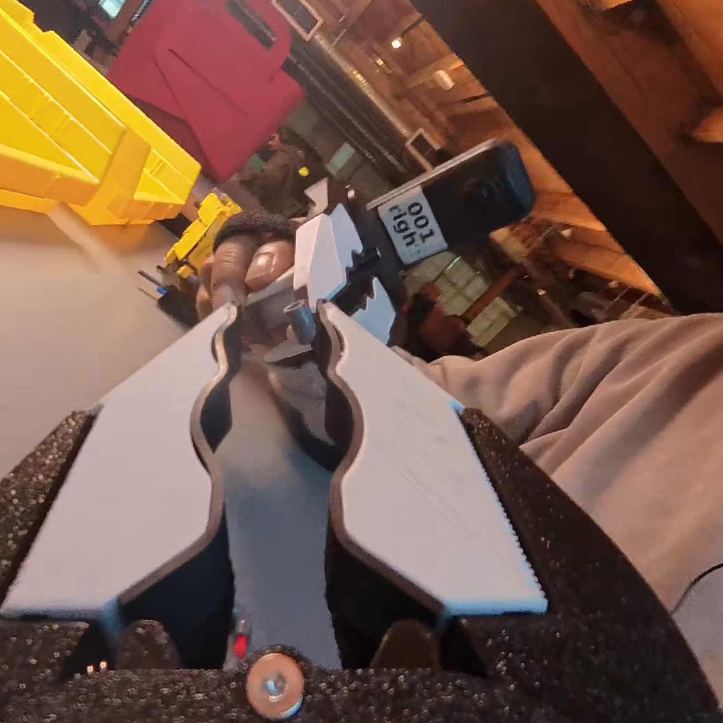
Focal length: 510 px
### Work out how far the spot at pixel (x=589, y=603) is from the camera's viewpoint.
Around 6.9 cm.

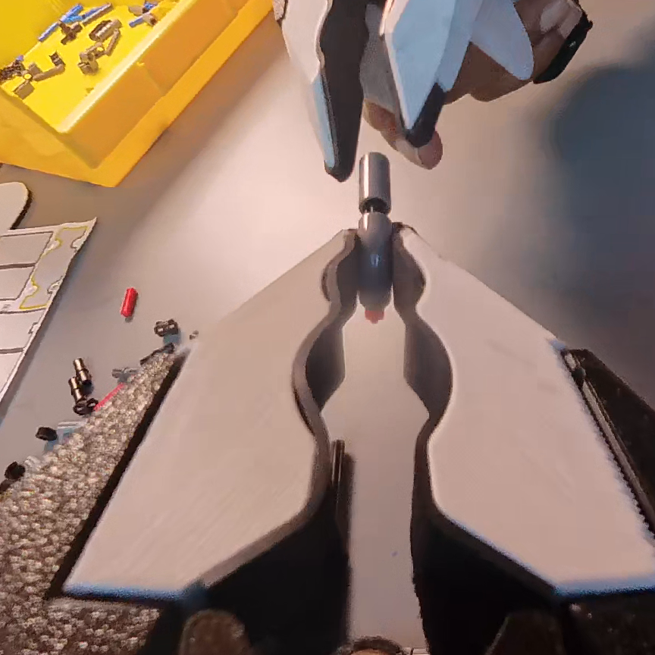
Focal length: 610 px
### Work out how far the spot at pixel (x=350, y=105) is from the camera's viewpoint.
Around 16.1 cm.

